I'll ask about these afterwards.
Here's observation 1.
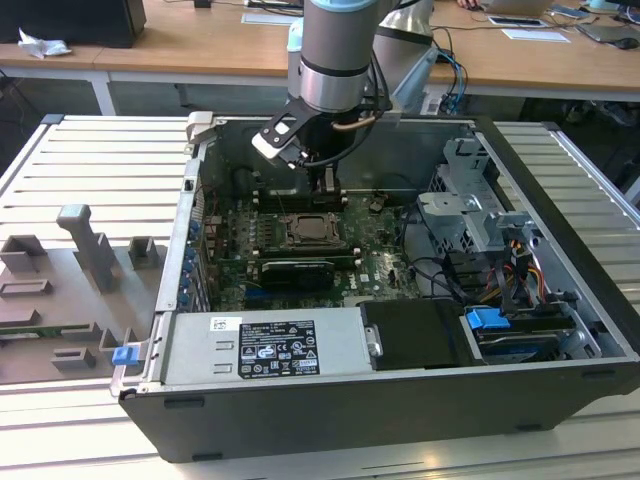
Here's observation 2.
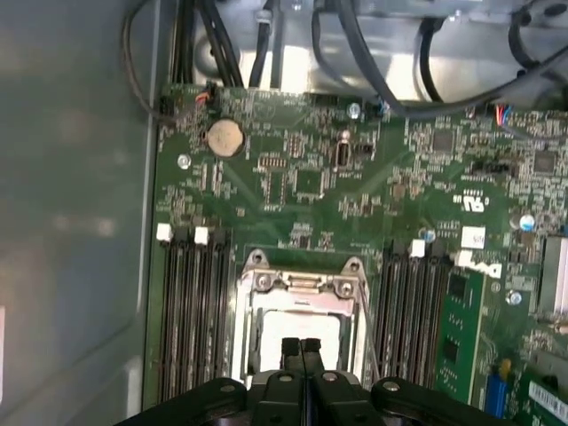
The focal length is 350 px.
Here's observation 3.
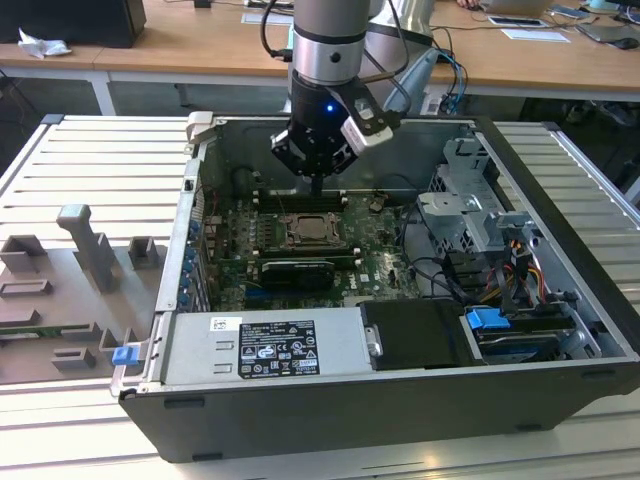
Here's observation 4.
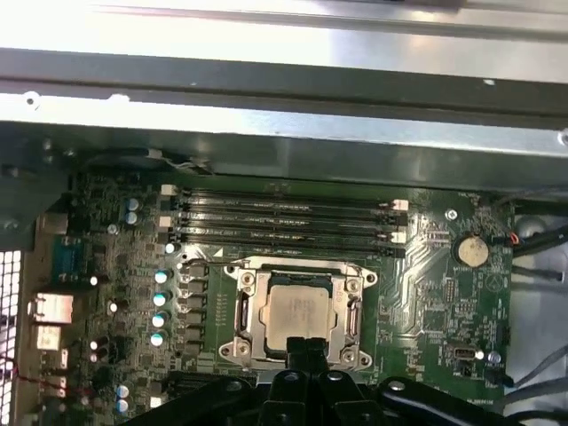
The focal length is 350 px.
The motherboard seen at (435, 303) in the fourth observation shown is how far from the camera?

Approximately 9.3 inches

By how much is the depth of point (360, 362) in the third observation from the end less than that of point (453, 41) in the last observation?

2.4 inches

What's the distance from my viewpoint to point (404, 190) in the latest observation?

Approximately 9.2 inches

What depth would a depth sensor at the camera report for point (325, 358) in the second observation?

Approximately 7.7 inches

